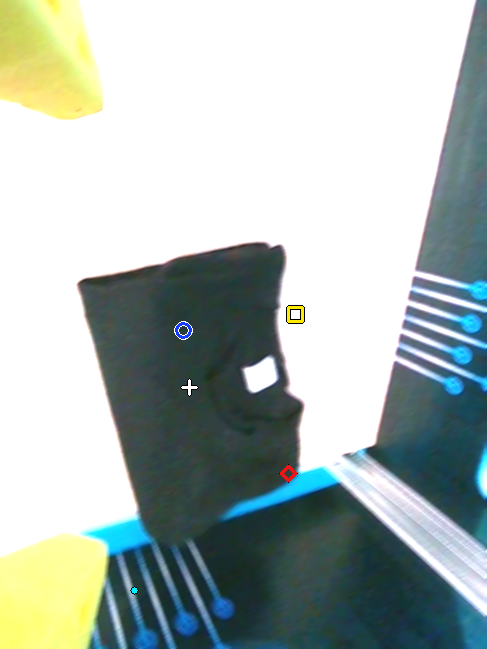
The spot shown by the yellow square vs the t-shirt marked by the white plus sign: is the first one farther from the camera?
yes

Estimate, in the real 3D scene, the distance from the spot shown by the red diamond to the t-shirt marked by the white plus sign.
about 6.7 inches

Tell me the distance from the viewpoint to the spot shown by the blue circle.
about 12.5 inches

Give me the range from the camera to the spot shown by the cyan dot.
about 15.3 inches

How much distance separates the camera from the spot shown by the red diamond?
about 17.3 inches

